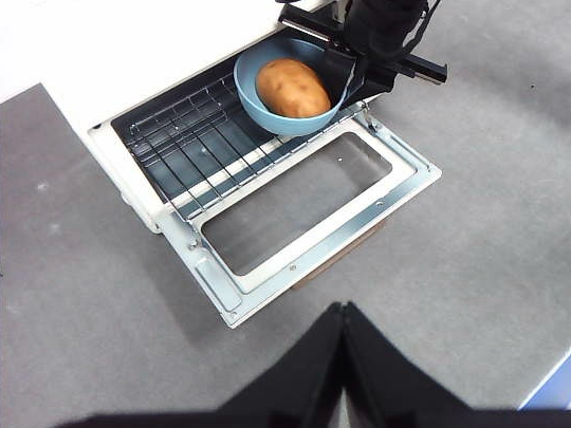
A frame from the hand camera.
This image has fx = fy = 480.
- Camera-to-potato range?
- about 514 millimetres
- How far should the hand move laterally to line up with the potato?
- 57 millimetres to the left
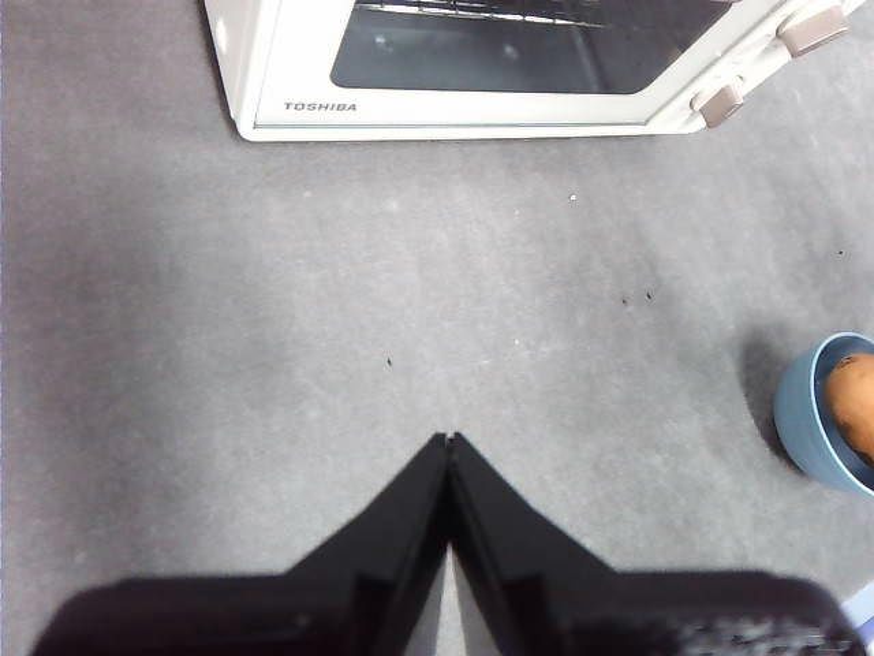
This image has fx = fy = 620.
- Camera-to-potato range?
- about 447 millimetres
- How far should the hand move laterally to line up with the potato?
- 289 millimetres to the right
